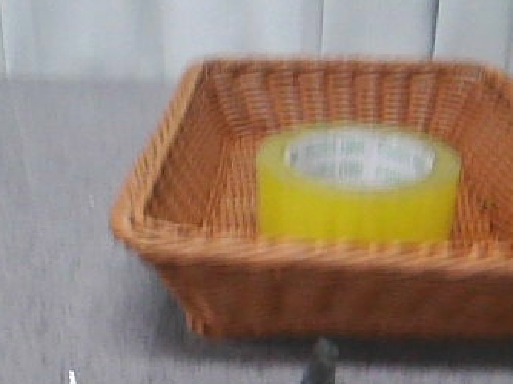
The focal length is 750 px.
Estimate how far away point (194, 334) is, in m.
0.363
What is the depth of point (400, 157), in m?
0.433
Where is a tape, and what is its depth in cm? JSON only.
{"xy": [372, 171], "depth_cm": 44.3}
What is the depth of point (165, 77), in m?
0.776
